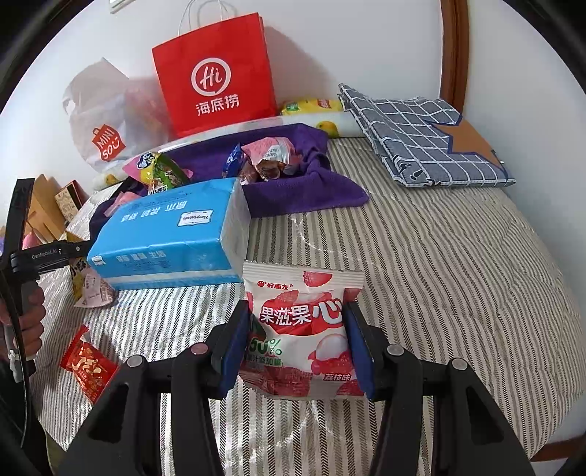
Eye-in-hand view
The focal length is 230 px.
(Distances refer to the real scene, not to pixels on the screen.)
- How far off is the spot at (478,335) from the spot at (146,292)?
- It comes to 0.296 meters.
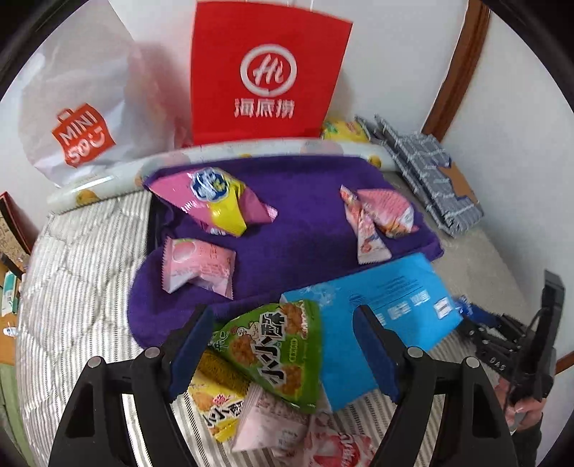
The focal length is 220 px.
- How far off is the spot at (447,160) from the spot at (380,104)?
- It comes to 0.233 meters.
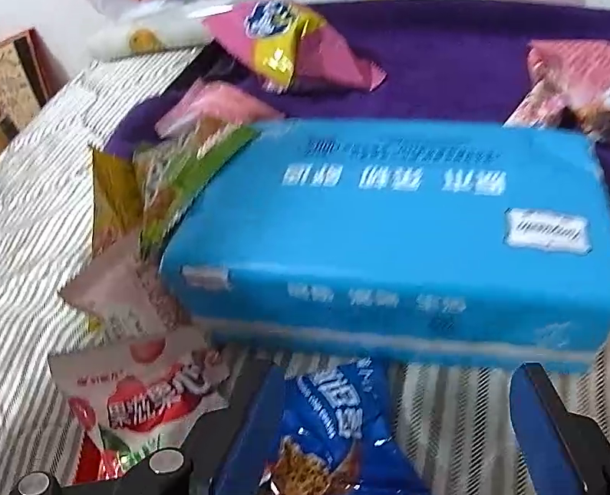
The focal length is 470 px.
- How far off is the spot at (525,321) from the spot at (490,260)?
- It comes to 0.022 meters.
